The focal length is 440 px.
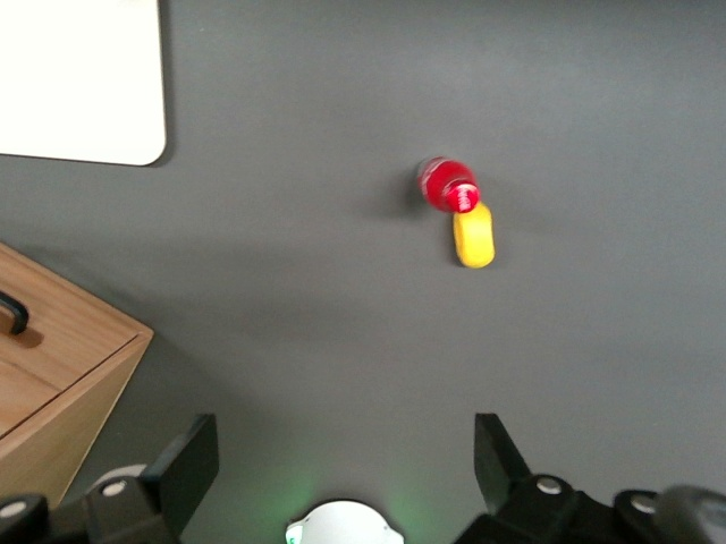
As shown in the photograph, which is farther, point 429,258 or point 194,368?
point 194,368

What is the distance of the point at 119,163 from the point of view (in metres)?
0.536

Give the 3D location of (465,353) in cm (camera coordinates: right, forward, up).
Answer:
(13.4, 60.0, -11.1)

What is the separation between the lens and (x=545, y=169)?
20.63 inches

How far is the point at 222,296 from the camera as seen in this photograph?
0.584 meters

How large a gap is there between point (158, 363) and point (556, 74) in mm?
634

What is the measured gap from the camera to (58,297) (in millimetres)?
544

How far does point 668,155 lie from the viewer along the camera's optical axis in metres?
0.515

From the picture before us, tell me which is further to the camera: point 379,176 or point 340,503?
point 340,503

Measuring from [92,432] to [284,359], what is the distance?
11.19 inches

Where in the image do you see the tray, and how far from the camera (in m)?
(79,79), 0.506 m

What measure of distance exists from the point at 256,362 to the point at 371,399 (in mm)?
171

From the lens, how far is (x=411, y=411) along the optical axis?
631 mm

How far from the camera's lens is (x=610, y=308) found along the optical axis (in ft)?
1.887

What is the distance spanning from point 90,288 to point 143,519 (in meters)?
0.606

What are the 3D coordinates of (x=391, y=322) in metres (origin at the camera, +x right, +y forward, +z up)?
(0.032, 0.590, -0.067)

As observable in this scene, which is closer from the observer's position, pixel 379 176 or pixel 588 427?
pixel 379 176

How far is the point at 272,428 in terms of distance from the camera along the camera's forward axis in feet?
2.115

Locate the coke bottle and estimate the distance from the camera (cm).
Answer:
[449, 185], 36.8 cm
